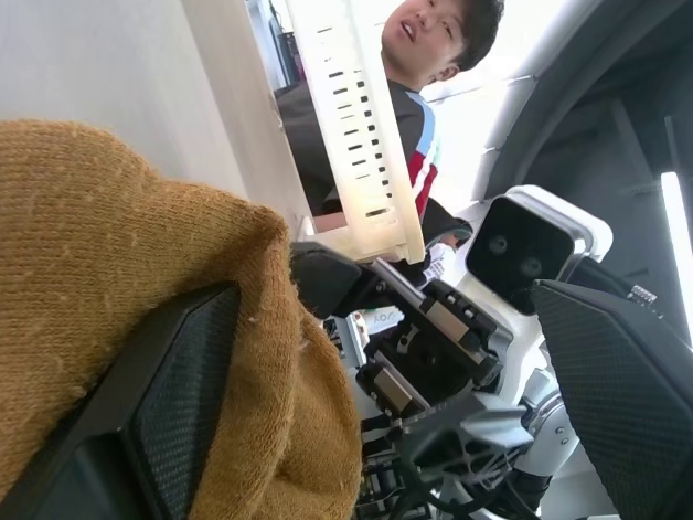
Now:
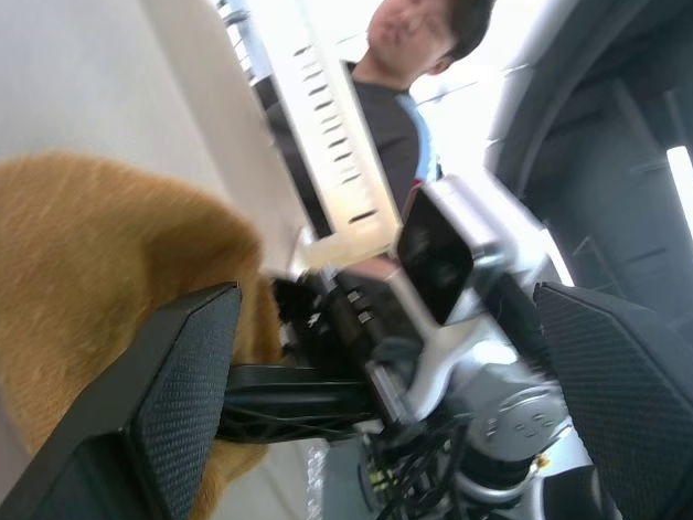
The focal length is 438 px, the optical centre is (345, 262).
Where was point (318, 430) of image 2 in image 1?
moved
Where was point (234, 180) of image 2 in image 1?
[248, 161]
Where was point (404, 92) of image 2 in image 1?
[415, 92]
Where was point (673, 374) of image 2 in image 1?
on the gripper
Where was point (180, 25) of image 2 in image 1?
out of view
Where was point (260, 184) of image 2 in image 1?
[271, 169]
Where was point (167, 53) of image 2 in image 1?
[190, 15]
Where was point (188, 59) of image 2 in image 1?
[209, 25]
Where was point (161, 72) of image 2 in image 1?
[184, 34]
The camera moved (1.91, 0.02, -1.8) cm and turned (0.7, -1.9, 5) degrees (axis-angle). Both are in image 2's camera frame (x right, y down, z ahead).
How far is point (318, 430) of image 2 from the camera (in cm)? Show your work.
Match in image 1: it moved, so can't triangulate
Depth ≈ 15.2 cm
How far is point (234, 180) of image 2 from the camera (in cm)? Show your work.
Match in image 1: (248, 161)
Lens distortion: small
With the camera's turn undone = (248, 161) rotated by (-0.7, 1.9, -5) degrees = (255, 175)
Parallax in x = 255 - 234 = 21 px
Pixels from centre = 255 - 345 = -90 px
Depth = (focal length * move right - pixels from centre * move ahead) / parallax = (438 * 1.91 - (-90) * (-1.8)) / 21 = (836.58 - 162) / 21 = 674.58 / 21 = 32.1 cm
